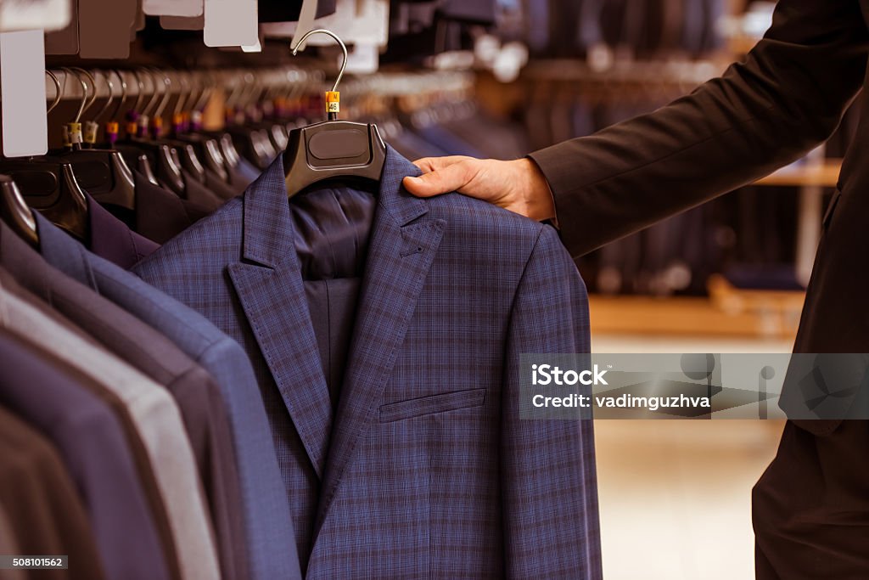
Query: So how long's the suit jacket lapel @ x=380, y=312, in meters? Roughly is fine. Digits only.
Result: 0.4
Query: What's the spatial distance between the black plastic hanger @ x=332, y=145 and the suit jacket lapel @ x=380, y=312, in meters? Roughly is fine. Digits only.
Result: 0.2
